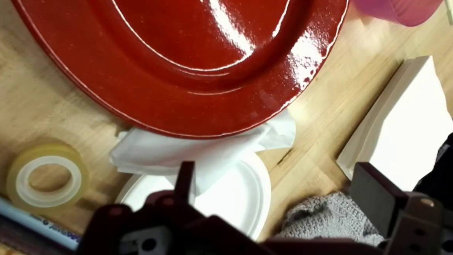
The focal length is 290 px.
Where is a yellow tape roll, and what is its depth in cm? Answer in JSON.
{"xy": [40, 202], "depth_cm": 18.6}
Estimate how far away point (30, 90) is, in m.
0.170
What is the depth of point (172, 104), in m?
0.203
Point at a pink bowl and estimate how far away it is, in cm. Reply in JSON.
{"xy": [406, 12], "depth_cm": 29.5}
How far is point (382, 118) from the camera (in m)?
0.334
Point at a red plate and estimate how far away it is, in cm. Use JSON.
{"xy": [196, 67], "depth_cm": 21.8}
